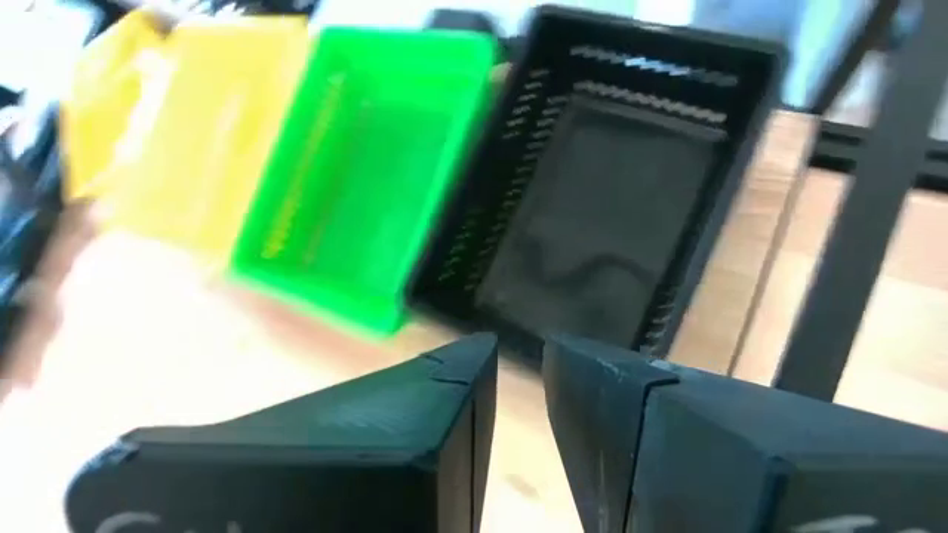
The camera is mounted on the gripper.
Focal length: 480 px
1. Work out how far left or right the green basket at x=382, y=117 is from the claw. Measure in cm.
left by 7.3 centimeters
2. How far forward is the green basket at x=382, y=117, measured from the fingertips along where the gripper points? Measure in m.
0.234 meters
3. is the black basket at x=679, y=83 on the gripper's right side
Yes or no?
yes
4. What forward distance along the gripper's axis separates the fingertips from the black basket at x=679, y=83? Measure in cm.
14.4 centimeters
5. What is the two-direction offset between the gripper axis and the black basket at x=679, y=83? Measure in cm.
right by 8.4 centimeters; up by 6.1 centimeters
